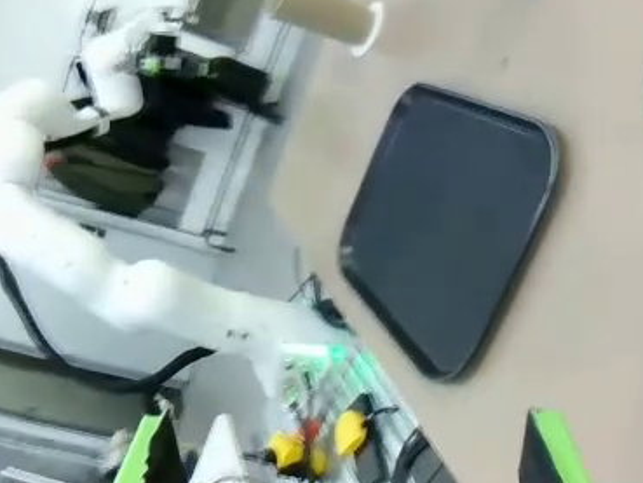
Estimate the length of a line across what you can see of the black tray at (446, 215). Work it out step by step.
Real size ≈ 25.7 cm
Opposite edges: (396, 337), (491, 108)
Size in the image = √((491 − 396)² + (337 − 108)²) = 248 px
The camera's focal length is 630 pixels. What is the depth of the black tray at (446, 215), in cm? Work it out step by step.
Distance from the camera = focal length × real size / size in the image = 630 × 25.7 / 248 = 65.3 cm
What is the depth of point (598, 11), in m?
0.51
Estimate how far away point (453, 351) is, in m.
0.58
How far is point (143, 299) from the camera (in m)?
0.95
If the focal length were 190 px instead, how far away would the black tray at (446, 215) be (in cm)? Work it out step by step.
Distance from the camera = focal length × real size / size in the image = 190 × 25.7 / 248 = 19.7 cm
